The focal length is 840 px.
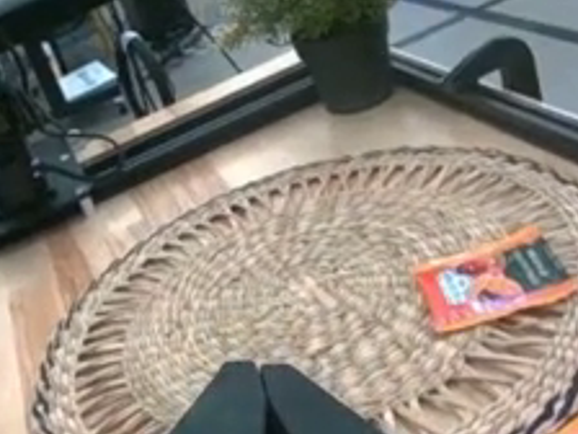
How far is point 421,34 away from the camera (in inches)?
144.96

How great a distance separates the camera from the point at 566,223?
0.526 metres

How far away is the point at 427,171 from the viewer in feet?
2.086

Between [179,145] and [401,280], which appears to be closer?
[401,280]

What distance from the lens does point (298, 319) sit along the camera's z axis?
1.708 feet

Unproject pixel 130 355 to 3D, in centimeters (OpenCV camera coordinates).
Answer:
(-10.5, 9.1, 54.1)

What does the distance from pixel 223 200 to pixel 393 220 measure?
0.166 metres

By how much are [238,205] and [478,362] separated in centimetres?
28.6

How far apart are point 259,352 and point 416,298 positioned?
9.8 centimetres

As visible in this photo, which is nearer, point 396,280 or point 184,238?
point 396,280

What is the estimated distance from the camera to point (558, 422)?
396 mm

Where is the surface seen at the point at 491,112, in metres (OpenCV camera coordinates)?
(0.154, -0.080, 0.680)

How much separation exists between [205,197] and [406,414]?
349 millimetres

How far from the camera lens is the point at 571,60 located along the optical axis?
10.247 ft

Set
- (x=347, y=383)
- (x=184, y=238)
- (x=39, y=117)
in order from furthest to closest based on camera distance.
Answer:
(x=39, y=117) > (x=184, y=238) > (x=347, y=383)

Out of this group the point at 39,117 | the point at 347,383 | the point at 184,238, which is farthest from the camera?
the point at 39,117

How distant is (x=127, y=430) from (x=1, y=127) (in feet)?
1.152

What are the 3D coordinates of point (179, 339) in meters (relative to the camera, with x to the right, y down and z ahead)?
(-0.072, 0.080, 0.540)

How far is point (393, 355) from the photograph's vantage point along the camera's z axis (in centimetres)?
46.7

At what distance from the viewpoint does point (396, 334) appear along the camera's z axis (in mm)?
481

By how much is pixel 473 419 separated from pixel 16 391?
1.001 feet

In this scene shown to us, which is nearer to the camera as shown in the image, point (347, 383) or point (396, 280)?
point (347, 383)

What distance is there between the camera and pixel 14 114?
732 millimetres
